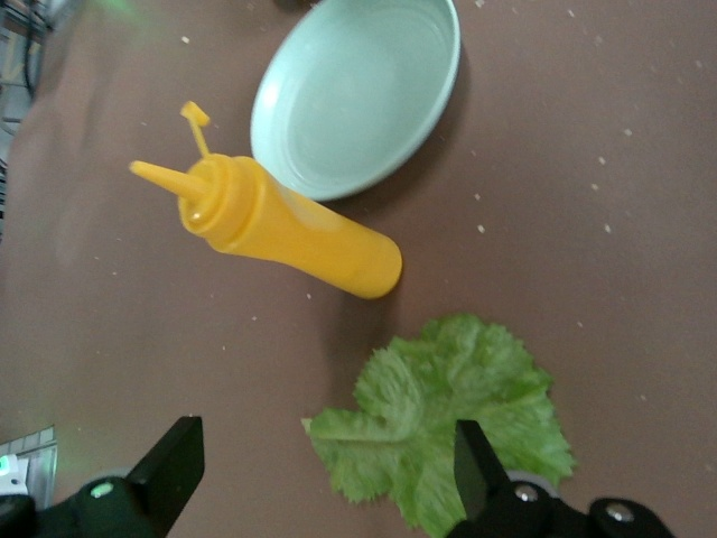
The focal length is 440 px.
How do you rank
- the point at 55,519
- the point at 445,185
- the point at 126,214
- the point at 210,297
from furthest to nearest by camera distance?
the point at 126,214, the point at 210,297, the point at 445,185, the point at 55,519

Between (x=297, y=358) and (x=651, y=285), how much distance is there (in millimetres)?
235

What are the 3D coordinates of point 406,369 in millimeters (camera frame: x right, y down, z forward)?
(27, 60, 264)

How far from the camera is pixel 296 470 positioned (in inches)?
12.14

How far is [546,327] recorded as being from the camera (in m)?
0.241

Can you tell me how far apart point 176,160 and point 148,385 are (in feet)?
0.836

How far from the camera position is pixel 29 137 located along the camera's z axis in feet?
2.723

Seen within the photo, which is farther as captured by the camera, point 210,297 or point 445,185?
point 210,297

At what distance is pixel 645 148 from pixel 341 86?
24.1 cm

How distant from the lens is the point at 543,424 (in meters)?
0.218

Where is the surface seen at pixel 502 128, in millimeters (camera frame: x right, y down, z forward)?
(93, -94, 285)

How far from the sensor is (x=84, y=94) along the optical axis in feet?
2.380

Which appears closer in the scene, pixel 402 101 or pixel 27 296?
pixel 402 101

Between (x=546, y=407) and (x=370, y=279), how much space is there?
126 mm

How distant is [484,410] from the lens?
0.237 m

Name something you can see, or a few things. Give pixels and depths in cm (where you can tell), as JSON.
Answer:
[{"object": "yellow squeeze bottle", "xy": [286, 231], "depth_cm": 22.5}, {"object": "mint-green plate", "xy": [359, 90], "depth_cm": 36.2}, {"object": "ruffled green lettuce leaf", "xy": [459, 415]}]

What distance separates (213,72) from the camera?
51.0 centimetres

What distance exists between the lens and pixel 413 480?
9.77 inches
